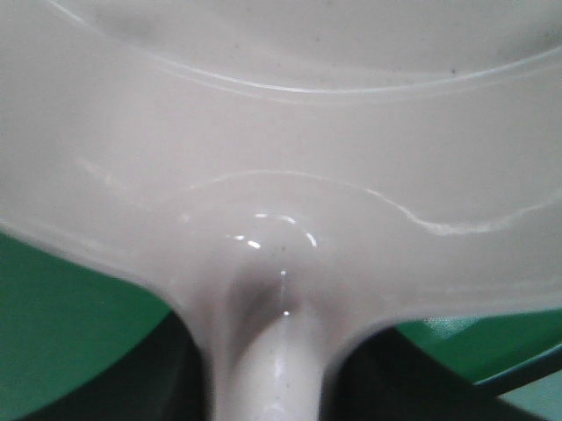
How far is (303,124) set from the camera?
0.118m

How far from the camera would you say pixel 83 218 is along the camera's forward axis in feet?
0.409

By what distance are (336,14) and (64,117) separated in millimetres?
74

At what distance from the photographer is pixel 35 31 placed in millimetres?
113

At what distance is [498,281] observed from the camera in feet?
0.383

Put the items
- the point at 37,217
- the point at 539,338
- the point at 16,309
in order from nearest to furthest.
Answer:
the point at 37,217 < the point at 539,338 < the point at 16,309

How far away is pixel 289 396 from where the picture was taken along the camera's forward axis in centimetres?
8.1

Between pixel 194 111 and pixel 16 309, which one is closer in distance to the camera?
pixel 194 111

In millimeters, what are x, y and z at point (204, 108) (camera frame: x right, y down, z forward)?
(-17, -23, 118)

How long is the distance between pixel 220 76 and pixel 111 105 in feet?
0.099

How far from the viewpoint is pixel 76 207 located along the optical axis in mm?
123

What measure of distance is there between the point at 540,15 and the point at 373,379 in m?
0.094

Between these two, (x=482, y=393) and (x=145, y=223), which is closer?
(x=482, y=393)

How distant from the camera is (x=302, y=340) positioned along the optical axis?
88 millimetres

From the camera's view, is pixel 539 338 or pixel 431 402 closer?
pixel 431 402

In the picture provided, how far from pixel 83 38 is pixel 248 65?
1.72 inches

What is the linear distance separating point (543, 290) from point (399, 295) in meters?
0.056

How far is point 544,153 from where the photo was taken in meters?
0.109

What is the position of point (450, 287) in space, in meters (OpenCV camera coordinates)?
(0.049, 0.025, 0.116)

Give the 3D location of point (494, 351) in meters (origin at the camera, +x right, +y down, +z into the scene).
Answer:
(0.116, 0.081, 0.223)

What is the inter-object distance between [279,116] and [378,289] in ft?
0.171

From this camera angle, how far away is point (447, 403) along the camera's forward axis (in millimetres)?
62

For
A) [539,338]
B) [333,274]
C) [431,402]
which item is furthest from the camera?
[539,338]
